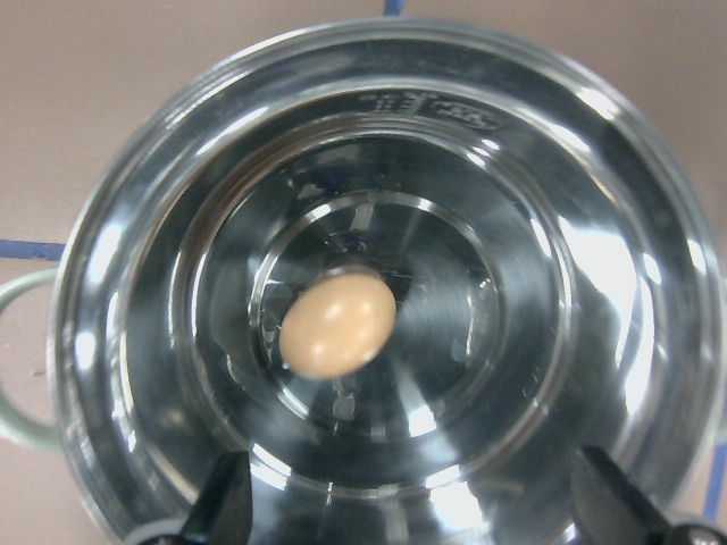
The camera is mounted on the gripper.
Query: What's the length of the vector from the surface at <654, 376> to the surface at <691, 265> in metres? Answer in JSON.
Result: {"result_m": 0.047}
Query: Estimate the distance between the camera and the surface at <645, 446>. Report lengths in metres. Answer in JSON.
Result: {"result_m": 0.206}
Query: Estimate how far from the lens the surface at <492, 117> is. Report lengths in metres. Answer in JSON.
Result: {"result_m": 0.197}
